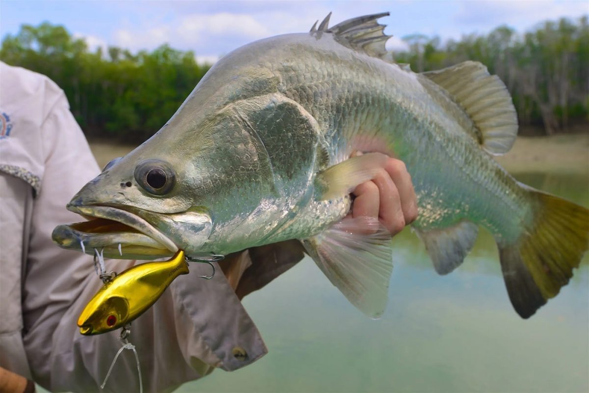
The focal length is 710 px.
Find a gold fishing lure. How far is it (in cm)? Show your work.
Pixel: (129, 294)
Edges: (80, 328), (185, 257)
Span in the image = √((185 − 80)² + (328 − 257)²) = 127 px
Actual span ≈ 10.0 cm
Depth = focal length × actual span ÷ span in the image = 710 × 10.0 ÷ 127 = 55.9 cm
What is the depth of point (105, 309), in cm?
54.7
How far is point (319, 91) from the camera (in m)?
0.717
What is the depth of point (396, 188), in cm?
81.3
